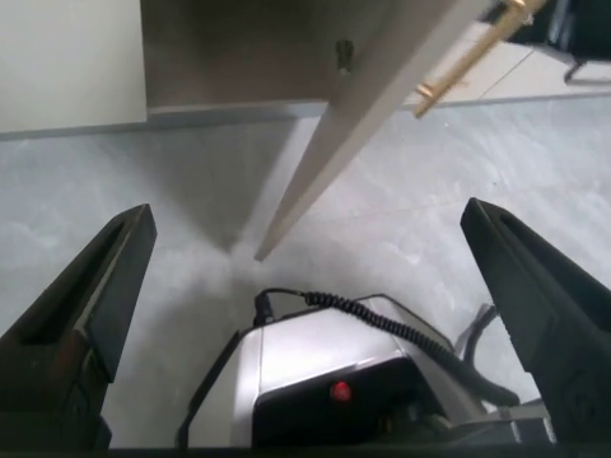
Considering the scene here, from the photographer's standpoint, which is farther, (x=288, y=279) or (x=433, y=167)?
(x=433, y=167)

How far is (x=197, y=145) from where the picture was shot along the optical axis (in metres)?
0.913

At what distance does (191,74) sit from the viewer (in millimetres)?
811

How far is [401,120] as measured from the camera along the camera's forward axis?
3.669 ft

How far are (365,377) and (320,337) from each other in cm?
8.8

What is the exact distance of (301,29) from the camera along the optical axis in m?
0.916

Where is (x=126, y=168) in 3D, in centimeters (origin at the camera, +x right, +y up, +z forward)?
(-37.5, 12.7, 84.9)

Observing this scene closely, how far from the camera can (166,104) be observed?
77.2cm

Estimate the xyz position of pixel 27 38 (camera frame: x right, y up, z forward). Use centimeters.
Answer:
(-37.3, 25.6, 53.2)

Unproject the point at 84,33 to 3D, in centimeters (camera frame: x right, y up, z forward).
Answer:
(-30.5, 27.0, 55.4)

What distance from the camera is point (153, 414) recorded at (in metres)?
0.744

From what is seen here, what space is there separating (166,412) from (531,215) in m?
1.040

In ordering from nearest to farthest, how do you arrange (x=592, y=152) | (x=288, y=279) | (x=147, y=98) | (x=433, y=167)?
(x=147, y=98)
(x=288, y=279)
(x=433, y=167)
(x=592, y=152)

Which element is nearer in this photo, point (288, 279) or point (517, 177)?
point (288, 279)

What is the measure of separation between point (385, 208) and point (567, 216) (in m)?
0.574

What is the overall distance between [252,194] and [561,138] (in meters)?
0.991

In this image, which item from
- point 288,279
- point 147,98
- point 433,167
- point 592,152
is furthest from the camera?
point 592,152

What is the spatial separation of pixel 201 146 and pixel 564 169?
1053 mm

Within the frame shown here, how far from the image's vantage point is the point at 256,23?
0.884 m

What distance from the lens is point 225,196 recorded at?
906 mm

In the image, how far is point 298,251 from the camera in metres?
0.923

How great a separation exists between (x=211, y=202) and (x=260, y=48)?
342mm

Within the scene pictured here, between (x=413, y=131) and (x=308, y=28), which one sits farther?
(x=413, y=131)
